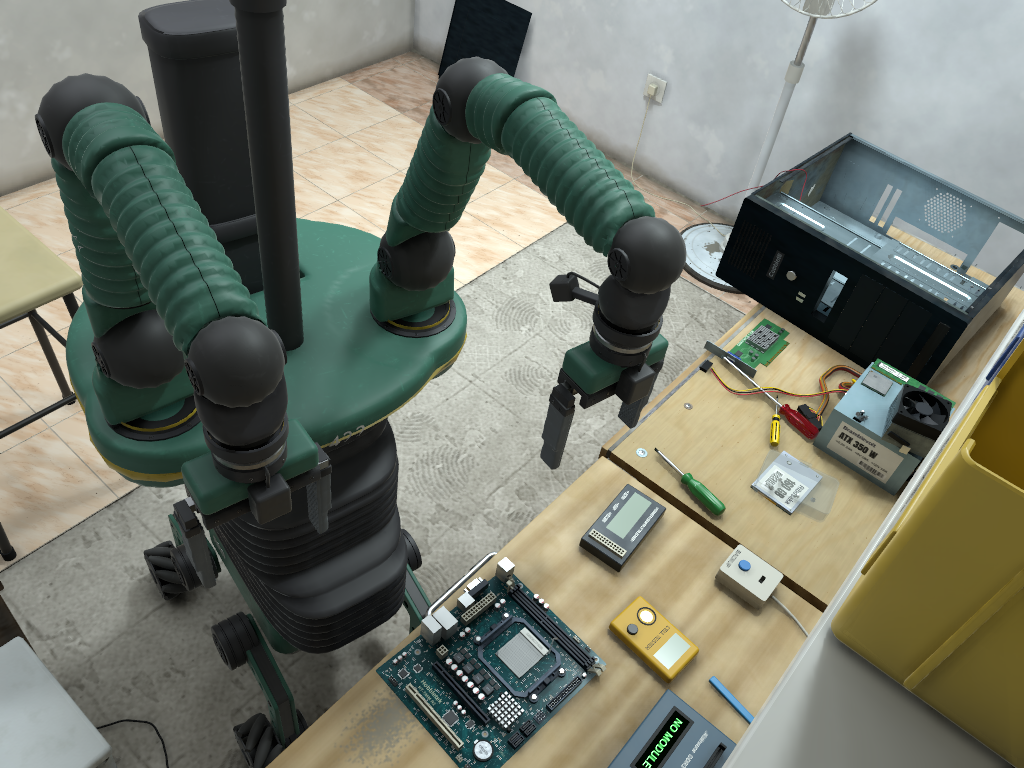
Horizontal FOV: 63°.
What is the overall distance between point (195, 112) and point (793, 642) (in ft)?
3.335

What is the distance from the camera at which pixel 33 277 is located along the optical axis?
1.583m

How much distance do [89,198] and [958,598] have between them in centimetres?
80.6

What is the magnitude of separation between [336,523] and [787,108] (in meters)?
2.228

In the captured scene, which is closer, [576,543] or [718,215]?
[576,543]

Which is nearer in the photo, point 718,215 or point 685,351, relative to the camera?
point 685,351

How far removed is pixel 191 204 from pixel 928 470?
0.592 m

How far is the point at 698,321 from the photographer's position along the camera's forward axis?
9.004 feet

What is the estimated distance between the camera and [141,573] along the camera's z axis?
6.155 feet

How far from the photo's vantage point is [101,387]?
1023 millimetres

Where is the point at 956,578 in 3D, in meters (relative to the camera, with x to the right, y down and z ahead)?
(0.163, 0.072, 0.307)

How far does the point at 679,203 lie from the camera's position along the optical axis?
10.541 ft

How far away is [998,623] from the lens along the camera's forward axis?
30.5 centimetres

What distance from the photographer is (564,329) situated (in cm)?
263.1

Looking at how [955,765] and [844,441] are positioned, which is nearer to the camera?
[955,765]

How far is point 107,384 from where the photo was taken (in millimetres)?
1022

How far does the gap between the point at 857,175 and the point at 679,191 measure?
155.1cm

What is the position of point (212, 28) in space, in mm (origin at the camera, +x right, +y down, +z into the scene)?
(-357, -424, 996)

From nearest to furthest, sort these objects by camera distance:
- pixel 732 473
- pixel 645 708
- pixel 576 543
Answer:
pixel 645 708
pixel 576 543
pixel 732 473

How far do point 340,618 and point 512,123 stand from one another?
0.888 metres

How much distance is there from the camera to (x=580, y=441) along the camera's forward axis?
2.311m

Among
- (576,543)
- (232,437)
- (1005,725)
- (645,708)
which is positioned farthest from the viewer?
(576,543)

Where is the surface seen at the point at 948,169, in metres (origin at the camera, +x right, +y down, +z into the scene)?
(1.343, -0.660, 2.572)
